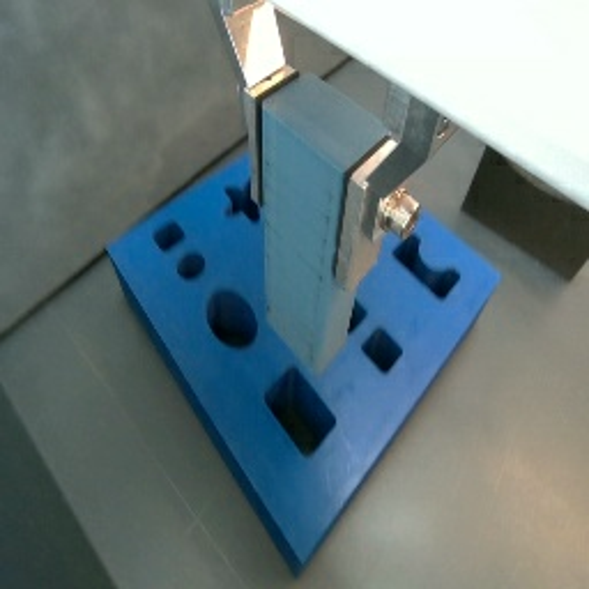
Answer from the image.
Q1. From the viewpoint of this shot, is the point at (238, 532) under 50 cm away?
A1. Yes

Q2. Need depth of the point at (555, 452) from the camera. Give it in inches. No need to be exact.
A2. 11 in

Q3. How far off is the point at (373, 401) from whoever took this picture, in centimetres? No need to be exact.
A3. 23 cm

